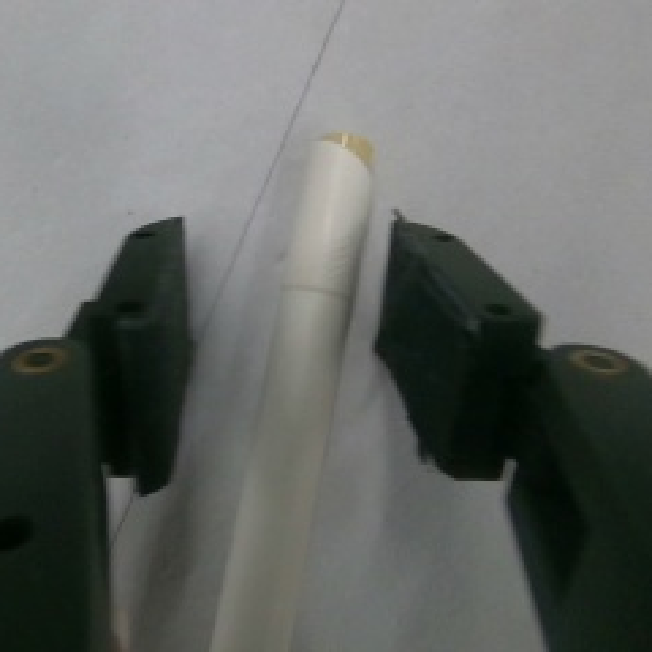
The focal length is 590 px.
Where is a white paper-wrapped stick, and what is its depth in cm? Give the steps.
Location: (292, 427)
Edge pixels: (264, 389), (333, 402)
Apparent size = √((333 - 264)² + (402 - 389)²) = 70 px
True size ≈ 1.2 cm
Depth = focal length · true size / apparent size = 590 · 1.2 / 70 = 10.1 cm
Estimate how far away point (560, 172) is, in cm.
11.2
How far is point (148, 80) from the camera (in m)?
0.113
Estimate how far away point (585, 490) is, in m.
0.060
